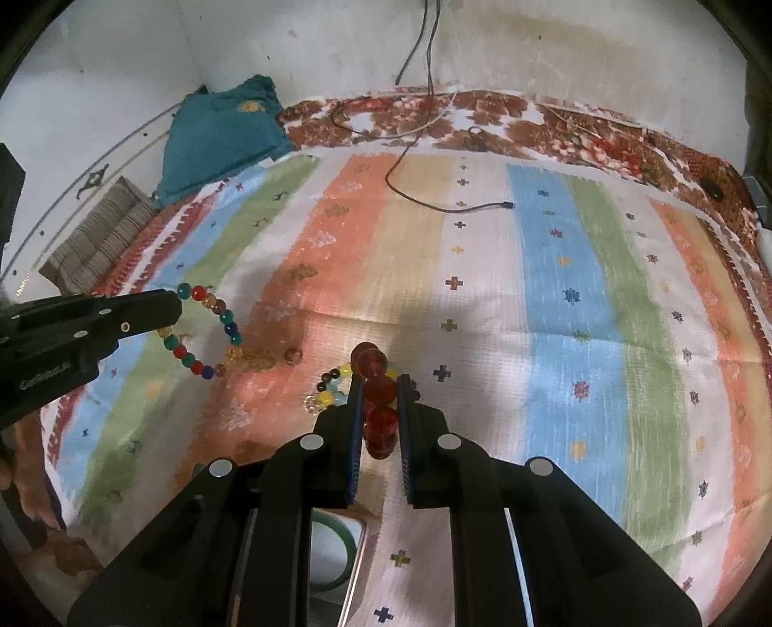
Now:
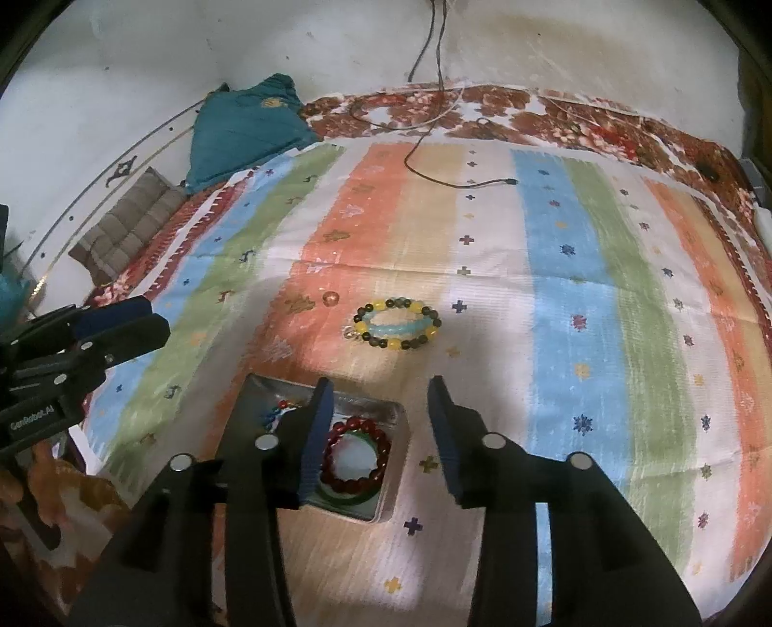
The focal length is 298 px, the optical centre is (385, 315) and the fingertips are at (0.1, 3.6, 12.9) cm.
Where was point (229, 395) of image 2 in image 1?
[187, 464]
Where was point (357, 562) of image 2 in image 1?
out of view
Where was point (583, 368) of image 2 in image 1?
[580, 447]
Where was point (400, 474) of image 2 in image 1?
[369, 566]
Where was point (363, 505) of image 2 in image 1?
[331, 593]
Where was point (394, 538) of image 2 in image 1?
[364, 624]
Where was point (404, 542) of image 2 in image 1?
out of view
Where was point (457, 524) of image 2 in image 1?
[427, 616]
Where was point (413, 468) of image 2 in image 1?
[383, 561]
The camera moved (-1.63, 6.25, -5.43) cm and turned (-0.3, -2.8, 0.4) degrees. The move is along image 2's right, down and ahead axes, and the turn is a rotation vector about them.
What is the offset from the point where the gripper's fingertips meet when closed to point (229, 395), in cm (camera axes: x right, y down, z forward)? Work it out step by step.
Same point in image 1: (187, 464)
Lens distortion: too large to triangulate
Depth ≈ 29.2 cm
Right of the camera ≈ -17.4 cm
Down from the camera ≈ 8.9 cm
Offset = (right, down, depth) - fingertips = (-17.4, 8.9, 29.2) - (0.1, 3.6, 12.9) = (-17.5, 5.3, 16.3) cm
Would the fingertips close on that exact spot? no
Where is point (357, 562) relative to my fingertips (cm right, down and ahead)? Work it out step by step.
Same point in image 1: out of view, so can't triangulate
Depth ≈ 17.8 cm
Right of the camera ≈ -2.2 cm
Down from the camera ≈ 20.0 cm
Offset = (right, down, depth) - fingertips = (-2.2, 20.0, 17.8) - (0.1, 3.6, 12.9) = (-2.3, 16.4, 4.9) cm
Would the fingertips close on that exact spot? no
